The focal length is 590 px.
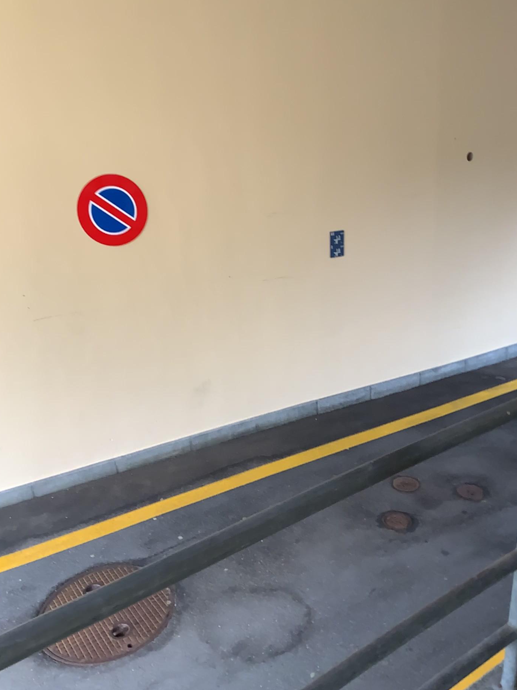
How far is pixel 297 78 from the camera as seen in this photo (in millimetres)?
4571

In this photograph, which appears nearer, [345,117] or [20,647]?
[20,647]

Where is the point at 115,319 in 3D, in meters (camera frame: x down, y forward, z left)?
(-0.19, 4.44, 1.07)

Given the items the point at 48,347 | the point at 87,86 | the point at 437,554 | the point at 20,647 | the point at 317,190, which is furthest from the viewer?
the point at 317,190

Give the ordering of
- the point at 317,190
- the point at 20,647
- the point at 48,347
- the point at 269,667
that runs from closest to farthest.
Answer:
the point at 20,647 → the point at 269,667 → the point at 48,347 → the point at 317,190

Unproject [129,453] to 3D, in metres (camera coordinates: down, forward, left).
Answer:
(0.88, 4.80, 1.04)

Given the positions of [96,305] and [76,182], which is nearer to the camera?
[76,182]

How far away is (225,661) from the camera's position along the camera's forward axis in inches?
117

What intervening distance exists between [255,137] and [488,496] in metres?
3.12

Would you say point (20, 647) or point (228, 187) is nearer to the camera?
point (20, 647)

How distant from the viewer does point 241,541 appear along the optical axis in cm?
91

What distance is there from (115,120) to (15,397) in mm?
2072

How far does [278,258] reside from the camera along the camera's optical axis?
4.94m

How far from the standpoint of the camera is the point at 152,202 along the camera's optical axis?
170 inches

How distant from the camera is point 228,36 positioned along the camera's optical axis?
4.24 meters

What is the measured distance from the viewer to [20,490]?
175 inches

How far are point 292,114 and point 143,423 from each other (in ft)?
8.92

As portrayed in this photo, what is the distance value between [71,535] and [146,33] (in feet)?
11.3

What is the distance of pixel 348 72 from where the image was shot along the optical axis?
15.4 feet

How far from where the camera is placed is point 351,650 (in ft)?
9.79

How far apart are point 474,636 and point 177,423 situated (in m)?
2.77

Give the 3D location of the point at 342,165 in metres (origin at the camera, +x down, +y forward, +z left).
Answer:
(-1.49, 4.91, -0.70)

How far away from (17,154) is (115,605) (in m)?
3.64
